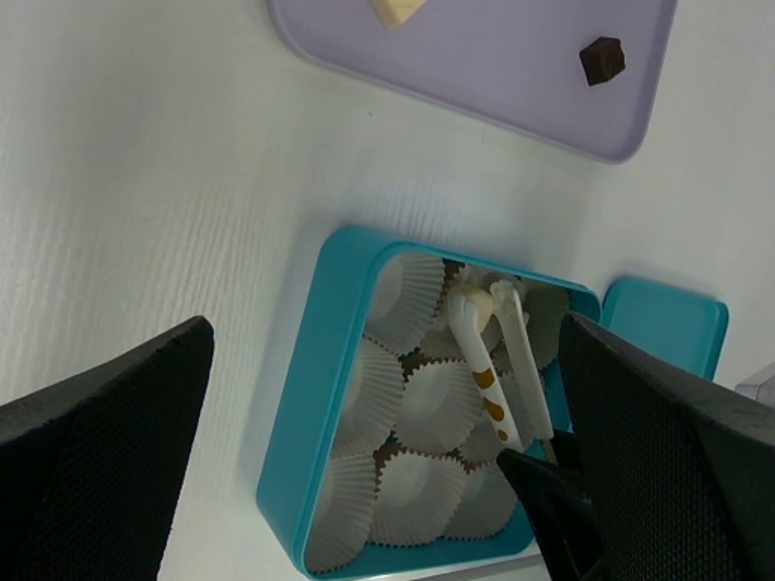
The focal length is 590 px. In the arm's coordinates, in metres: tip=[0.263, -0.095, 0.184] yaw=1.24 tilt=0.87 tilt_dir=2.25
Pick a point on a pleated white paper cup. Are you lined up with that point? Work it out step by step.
Pleated white paper cup: pixel (375, 386)
Spot straight below the gripper: (198, 231)
Error right in the image ~ 0.089 m
Error up in the image ~ -0.095 m
Image right, in the arm's axes = (cos(yaw), sin(yaw)) = (cos(1.24), sin(1.24)) = (0.325, 0.946)
Image up, in the arm's axes = (-sin(yaw), cos(yaw)) = (-0.946, 0.325)
Move = error right * image right + error up * image up = 0.089 * (0.325, 0.946) + (-0.095) * (-0.946, 0.325) = (0.119, 0.053) m
Target = tip + move = (0.263, -0.095) + (0.119, 0.053) = (0.382, -0.042) m
Distance to move = sqrt(0.119**2 + 0.053**2) = 0.130 m
Lined up (within 0.02 m)? 0.130 >= 0.02, so no
